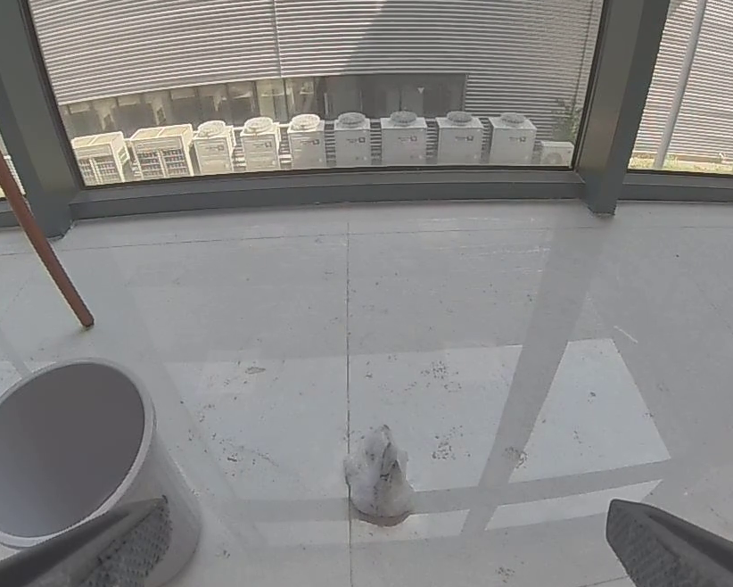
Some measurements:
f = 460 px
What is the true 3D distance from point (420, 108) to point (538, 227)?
41.7cm

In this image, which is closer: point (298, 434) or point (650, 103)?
point (298, 434)

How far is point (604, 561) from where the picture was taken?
50.7cm

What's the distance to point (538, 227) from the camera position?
107.5cm

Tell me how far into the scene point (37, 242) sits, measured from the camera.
70.3cm

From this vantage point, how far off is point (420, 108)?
110.4cm

